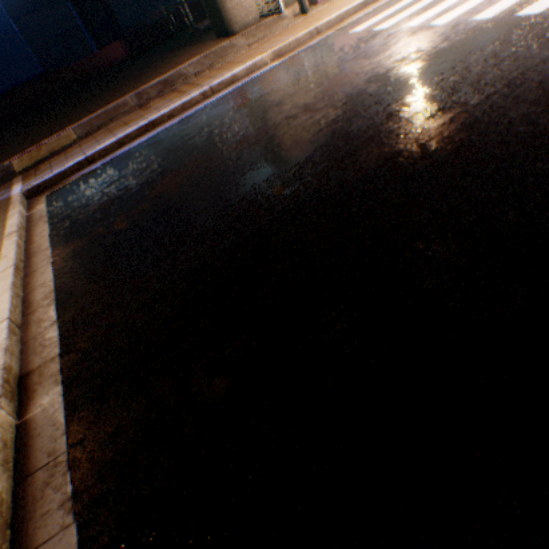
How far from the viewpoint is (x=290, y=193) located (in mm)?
4438

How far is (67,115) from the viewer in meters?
13.3

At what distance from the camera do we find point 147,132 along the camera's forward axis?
8815 mm

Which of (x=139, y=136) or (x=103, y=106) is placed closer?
(x=139, y=136)

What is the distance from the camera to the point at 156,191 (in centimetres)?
597

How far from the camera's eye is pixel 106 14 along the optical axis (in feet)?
116

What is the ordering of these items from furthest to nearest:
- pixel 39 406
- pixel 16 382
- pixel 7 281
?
1. pixel 7 281
2. pixel 16 382
3. pixel 39 406

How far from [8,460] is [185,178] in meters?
4.14

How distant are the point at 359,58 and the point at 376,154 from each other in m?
3.73

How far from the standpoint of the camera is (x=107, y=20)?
35665mm

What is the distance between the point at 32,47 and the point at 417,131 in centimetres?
5607

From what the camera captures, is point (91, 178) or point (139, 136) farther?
point (139, 136)

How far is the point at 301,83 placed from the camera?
24.2 ft

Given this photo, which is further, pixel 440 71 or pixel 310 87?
pixel 310 87

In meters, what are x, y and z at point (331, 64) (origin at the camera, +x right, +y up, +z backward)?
(0.99, 3.70, -7.56)

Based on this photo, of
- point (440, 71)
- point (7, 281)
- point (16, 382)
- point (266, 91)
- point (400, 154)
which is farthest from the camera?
point (266, 91)

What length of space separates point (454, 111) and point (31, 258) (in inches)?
219

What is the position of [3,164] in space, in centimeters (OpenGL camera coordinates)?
(-671, 272, -1019)

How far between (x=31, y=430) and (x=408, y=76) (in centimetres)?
580

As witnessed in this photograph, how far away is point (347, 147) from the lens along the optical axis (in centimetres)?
475

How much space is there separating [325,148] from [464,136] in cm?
150

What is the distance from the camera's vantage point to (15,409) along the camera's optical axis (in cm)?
324

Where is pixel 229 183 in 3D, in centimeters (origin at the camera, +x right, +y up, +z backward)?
(-57, 113, -522)
